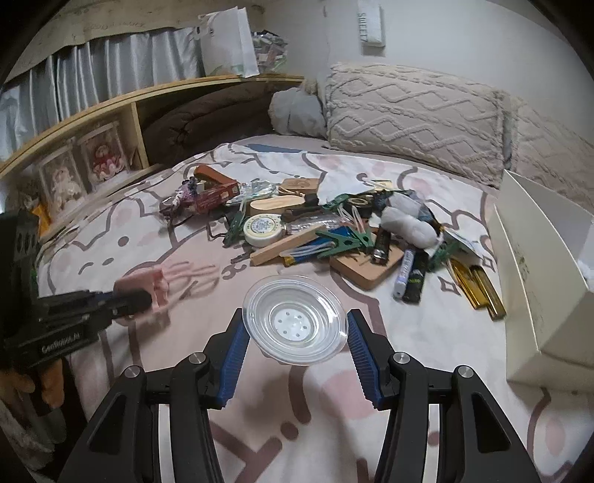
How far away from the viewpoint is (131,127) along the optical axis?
51.1 centimetres

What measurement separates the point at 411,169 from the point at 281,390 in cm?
46.4

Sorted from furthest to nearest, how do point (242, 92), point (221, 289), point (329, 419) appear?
1. point (242, 92)
2. point (221, 289)
3. point (329, 419)

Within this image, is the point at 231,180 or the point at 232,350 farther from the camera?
the point at 231,180

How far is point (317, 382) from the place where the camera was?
15.3cm

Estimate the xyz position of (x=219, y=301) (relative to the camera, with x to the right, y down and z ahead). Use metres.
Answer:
(-0.082, 0.047, 0.224)

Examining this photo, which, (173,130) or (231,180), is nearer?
(231,180)

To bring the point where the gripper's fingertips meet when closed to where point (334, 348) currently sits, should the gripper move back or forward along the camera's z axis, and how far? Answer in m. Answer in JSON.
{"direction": "back", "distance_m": 0.026}

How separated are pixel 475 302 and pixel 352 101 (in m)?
0.754

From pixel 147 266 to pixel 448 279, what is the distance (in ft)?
1.264

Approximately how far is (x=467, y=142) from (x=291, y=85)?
1041mm

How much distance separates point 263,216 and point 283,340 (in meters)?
0.238

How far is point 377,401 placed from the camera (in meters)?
0.064

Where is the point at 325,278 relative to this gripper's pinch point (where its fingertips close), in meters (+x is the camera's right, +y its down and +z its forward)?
(0.027, -0.013, 0.118)

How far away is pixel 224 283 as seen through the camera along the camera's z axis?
0.245 metres

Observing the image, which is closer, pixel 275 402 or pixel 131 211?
pixel 275 402

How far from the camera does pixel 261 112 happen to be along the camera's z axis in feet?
2.787

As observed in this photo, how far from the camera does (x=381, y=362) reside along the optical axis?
0.075 metres

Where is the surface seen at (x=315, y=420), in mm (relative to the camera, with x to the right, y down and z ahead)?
(11, 113, 128)

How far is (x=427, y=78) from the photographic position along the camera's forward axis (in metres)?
0.518

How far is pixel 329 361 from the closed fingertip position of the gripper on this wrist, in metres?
0.065

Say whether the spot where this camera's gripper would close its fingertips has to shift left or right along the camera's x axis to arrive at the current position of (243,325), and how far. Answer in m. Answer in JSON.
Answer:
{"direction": "left", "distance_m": 0.027}

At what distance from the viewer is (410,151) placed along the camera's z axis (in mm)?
643

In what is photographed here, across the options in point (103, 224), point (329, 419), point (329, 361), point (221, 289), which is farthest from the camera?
point (103, 224)

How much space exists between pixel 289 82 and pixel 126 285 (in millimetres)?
1366

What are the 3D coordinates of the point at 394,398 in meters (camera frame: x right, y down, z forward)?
(0.033, 0.049, 0.063)

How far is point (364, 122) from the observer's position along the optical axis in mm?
667
